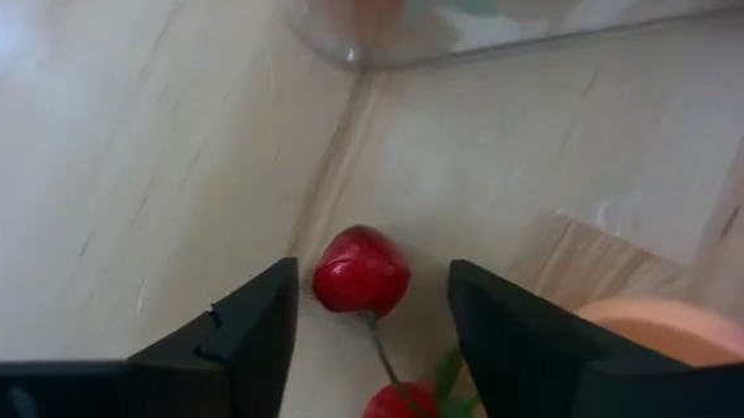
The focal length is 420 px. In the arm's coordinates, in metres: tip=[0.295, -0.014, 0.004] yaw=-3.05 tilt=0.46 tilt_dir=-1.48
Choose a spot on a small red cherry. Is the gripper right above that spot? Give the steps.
Small red cherry: pixel (359, 273)
Where the gripper would land: (375, 276)
Offset right in the image ~ -0.005 m
Offset up in the image ~ 0.001 m
Image right, in the arm's axes = (cos(yaw), sin(yaw)) = (cos(-3.05), sin(-3.05)) = (-0.996, -0.091)
Image up, in the arm's axes = (-sin(yaw), cos(yaw)) = (0.091, -0.996)
Move = offset right * image right + offset up * image up = -0.005 * (-0.996, -0.091) + 0.001 * (0.091, -0.996) = (0.005, -0.001) m
Target = tip + move = (0.295, -0.014) + (0.005, -0.001) = (0.300, -0.015) m
Length of the move = sqrt(0.005**2 + (-0.001)**2) = 0.005 m
Lined up (within 0.02 m)? 0.005 < 0.02, so yes
